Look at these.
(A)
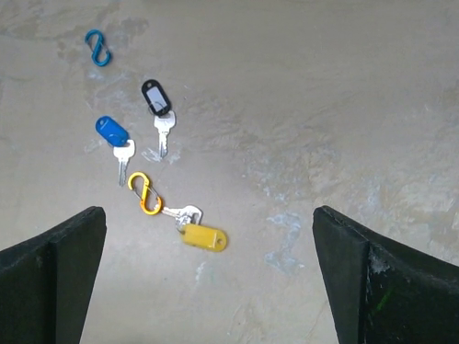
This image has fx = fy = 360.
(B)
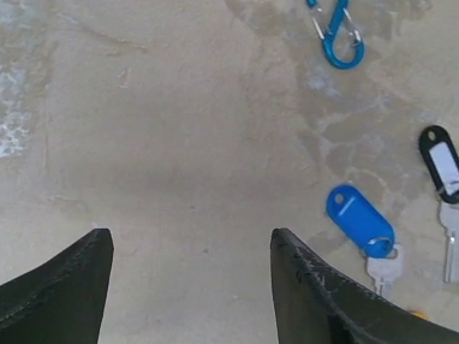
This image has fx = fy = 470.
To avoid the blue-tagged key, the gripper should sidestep left.
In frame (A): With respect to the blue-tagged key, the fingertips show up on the right side of the frame.
